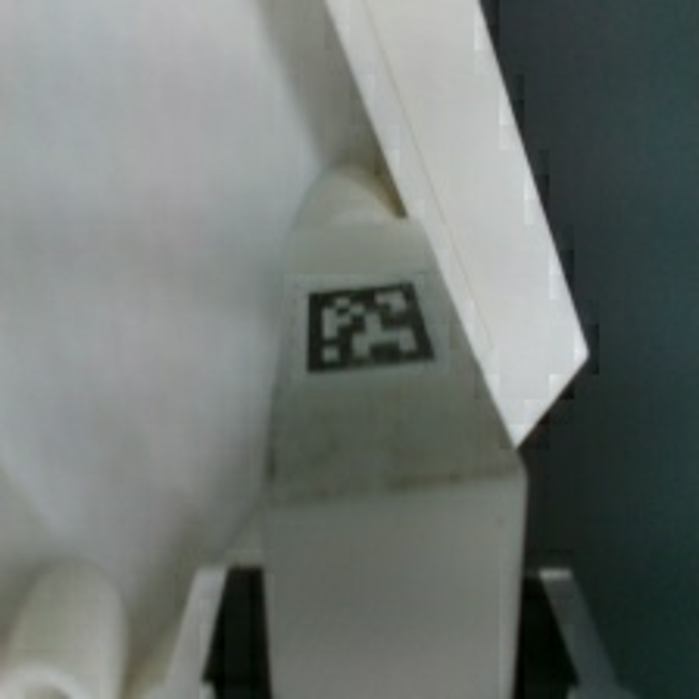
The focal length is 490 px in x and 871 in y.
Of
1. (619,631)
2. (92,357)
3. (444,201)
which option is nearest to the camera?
(444,201)

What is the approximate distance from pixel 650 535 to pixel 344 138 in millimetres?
147

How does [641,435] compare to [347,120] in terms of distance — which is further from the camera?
[641,435]

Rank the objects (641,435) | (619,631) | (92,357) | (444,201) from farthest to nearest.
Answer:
(619,631) > (641,435) > (92,357) > (444,201)

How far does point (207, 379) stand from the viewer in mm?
151

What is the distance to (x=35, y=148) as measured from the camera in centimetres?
13.0

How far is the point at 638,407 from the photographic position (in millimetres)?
175

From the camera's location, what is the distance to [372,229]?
0.375 feet

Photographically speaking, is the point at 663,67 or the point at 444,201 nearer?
the point at 444,201

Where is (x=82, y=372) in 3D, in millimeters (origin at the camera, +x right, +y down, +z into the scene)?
(-80, 5, 146)

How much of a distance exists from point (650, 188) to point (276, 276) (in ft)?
0.387

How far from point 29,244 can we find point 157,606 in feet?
0.251

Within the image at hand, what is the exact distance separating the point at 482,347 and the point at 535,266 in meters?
0.018

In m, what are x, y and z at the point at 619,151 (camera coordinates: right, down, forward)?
(0.081, -0.033, 0.152)

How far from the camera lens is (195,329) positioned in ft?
0.481

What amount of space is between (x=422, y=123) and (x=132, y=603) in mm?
130

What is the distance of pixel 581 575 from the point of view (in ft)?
0.625

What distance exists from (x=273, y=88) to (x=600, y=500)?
0.468 feet

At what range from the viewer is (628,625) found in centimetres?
20.0

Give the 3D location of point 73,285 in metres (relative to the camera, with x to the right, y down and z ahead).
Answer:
(-0.079, -0.009, 0.140)

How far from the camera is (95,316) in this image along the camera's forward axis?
0.467 feet

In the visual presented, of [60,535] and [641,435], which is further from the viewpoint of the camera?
[641,435]

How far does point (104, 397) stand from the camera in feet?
0.487
